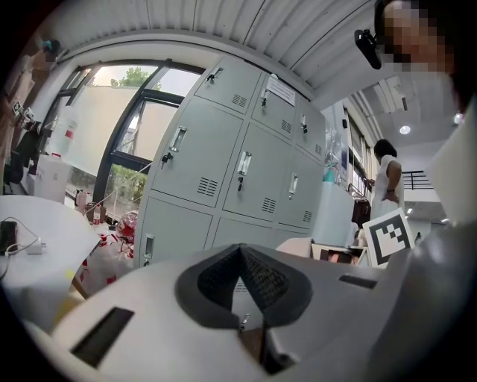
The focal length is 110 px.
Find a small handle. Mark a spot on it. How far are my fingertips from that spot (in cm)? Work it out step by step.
Where the fingertips would meet: pixel (247, 242), depth ≈ 11.0 cm
Small handle: pixel (242, 168), depth ≈ 47.1 cm
Ahead = object depth − fingertip depth = 47.1 − 11.0 = 36.1 cm
Right of the fingertips ≈ 0.4 cm
Down from the fingertips ≈ -14.6 cm
Distance = √(ahead² + right² + down²) = √(36.1² + 0.4² + (-14.6)²) = 38.9 cm
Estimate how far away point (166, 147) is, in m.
0.37
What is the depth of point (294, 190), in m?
0.56
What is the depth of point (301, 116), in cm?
60.0
